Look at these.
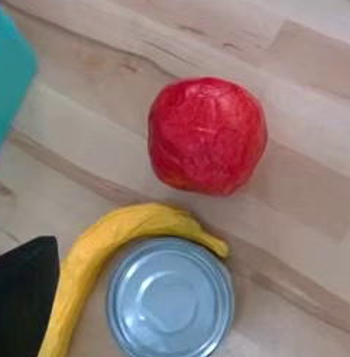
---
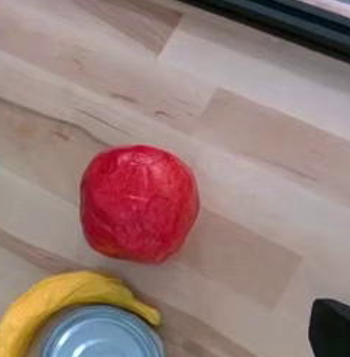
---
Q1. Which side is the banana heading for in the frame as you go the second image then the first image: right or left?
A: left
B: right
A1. B

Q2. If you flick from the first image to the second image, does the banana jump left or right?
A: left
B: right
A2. A

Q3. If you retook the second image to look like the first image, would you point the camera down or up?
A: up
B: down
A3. B

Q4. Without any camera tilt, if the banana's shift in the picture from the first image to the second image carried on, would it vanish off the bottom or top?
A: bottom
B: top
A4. A

